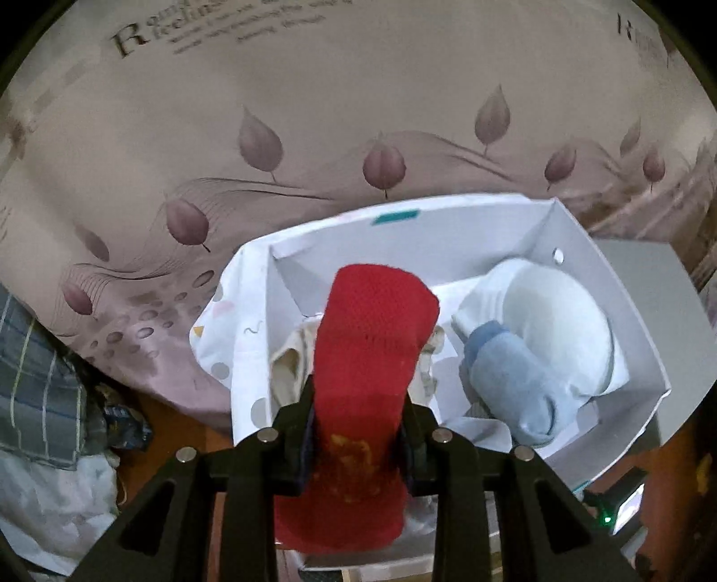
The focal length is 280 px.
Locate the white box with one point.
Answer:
(628, 314)

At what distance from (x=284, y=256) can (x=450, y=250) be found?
0.522 ft

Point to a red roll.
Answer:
[372,349]

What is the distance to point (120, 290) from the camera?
34.4 cm

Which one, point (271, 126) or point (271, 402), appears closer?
point (271, 402)

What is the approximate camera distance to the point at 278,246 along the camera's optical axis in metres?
0.214

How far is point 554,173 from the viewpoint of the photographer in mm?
326

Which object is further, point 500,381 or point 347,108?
point 347,108

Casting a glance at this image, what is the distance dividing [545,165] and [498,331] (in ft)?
1.108

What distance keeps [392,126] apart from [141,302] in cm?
48.5

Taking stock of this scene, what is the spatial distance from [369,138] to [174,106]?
239mm

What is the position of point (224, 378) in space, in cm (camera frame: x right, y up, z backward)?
(-22.6, -12.1, -42.6)

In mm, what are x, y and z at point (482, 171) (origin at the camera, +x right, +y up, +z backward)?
(191, 206, -346)

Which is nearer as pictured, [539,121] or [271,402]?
[271,402]

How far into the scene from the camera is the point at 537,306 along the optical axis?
203mm

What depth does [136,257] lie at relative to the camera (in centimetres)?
31.8

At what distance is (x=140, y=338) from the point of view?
0.424m

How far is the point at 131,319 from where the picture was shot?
15.54 inches

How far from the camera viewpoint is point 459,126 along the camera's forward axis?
27.5 centimetres
